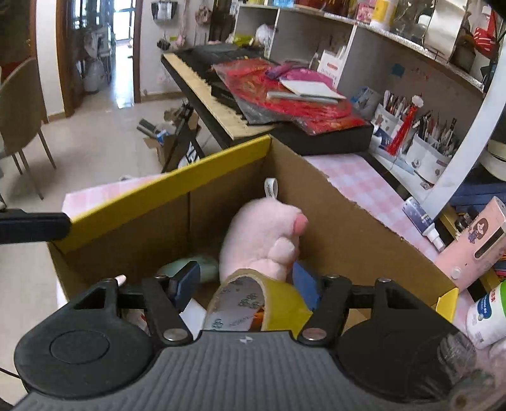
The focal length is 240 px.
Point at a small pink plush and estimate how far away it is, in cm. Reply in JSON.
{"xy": [261, 242], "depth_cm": 20.1}
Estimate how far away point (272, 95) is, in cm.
45.8
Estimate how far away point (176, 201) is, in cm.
18.3
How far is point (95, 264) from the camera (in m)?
0.152
